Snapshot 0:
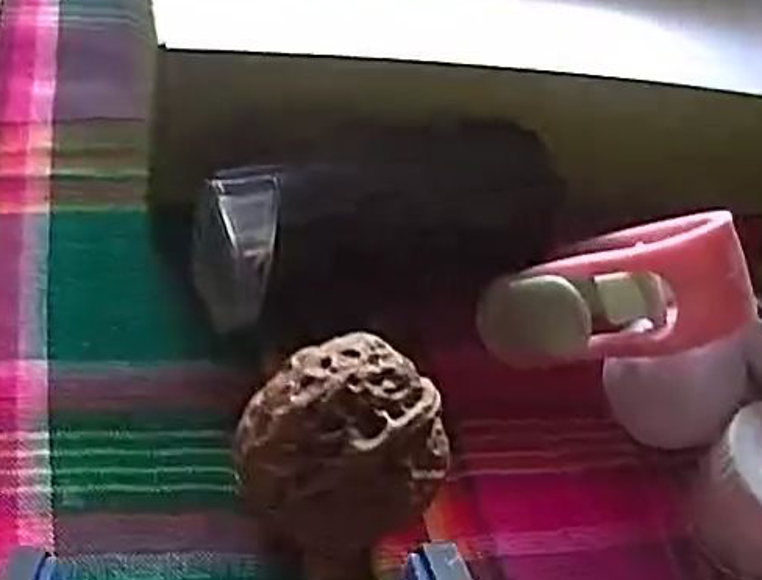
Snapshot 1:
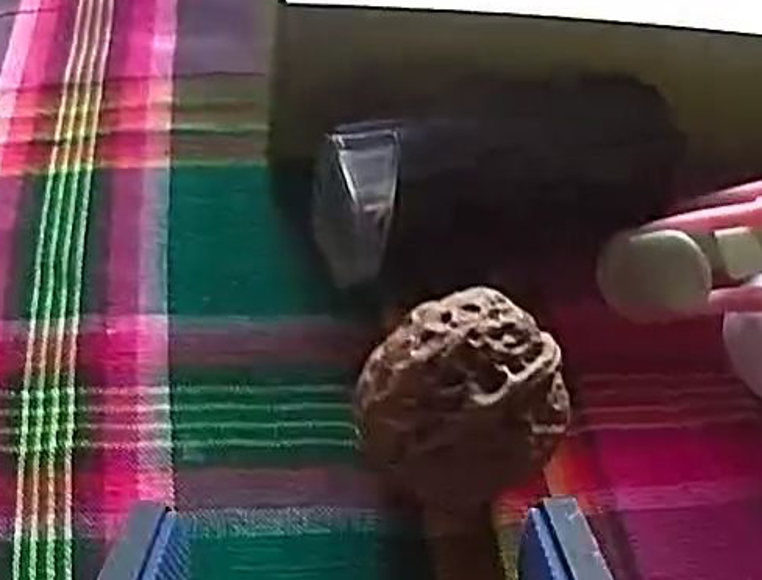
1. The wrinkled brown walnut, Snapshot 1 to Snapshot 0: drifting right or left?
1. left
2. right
1. left
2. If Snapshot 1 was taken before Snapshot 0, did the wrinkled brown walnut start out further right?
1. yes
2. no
1. yes
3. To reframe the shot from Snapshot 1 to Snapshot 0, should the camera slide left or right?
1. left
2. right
2. right
